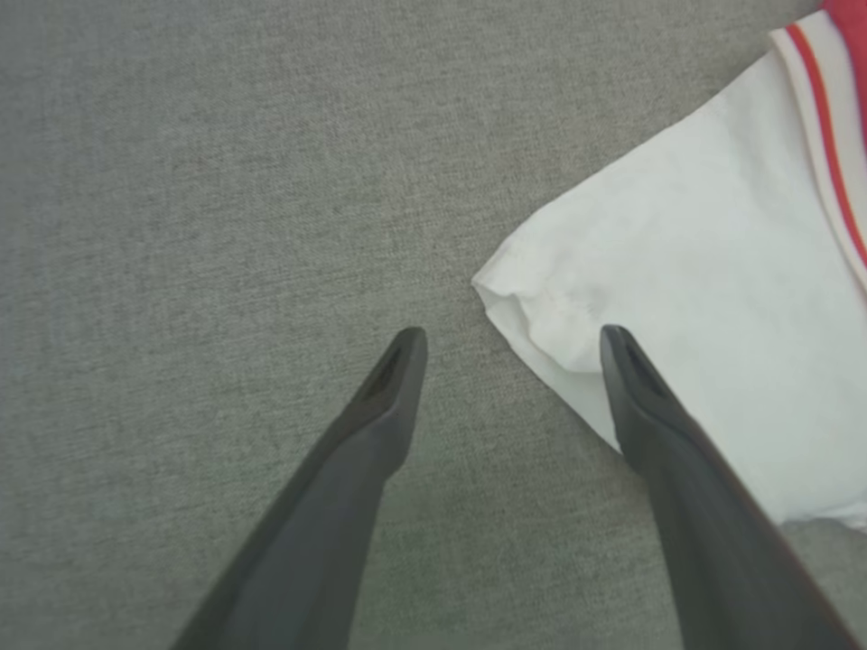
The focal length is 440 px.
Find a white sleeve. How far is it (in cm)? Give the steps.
Location: (683, 251)
Opposite edges: (616, 161), (863, 524)
Span in pixels = sqrt((863 - 616)^2 + (524 - 161)^2) = 439 px
Physical span: about 13.2 cm
Distance = focal length * physical span / span in pixels = 440 * 13.2 / 439 = 13.2 cm
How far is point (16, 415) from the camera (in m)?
0.119
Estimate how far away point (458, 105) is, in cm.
14.0
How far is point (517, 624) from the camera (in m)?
0.121
